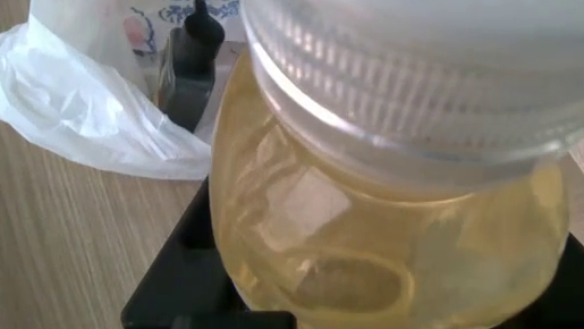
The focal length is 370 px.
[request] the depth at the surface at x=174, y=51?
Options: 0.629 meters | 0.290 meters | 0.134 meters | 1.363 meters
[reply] 0.290 meters
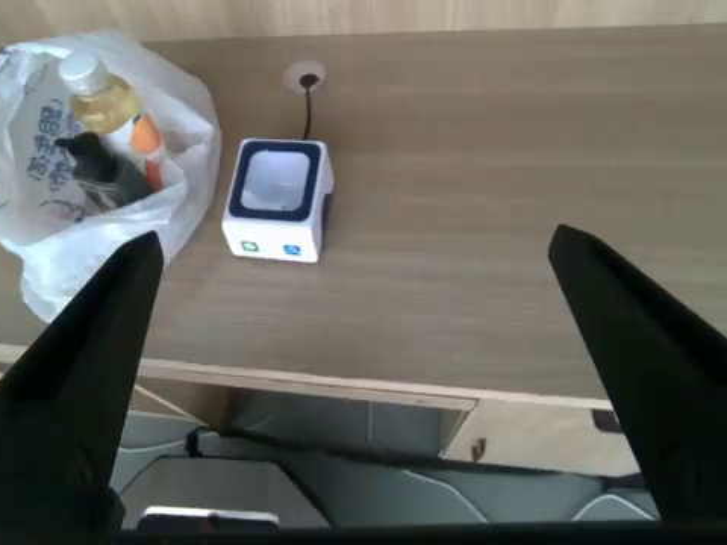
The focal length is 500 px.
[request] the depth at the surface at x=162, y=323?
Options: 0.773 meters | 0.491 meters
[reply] 0.491 meters
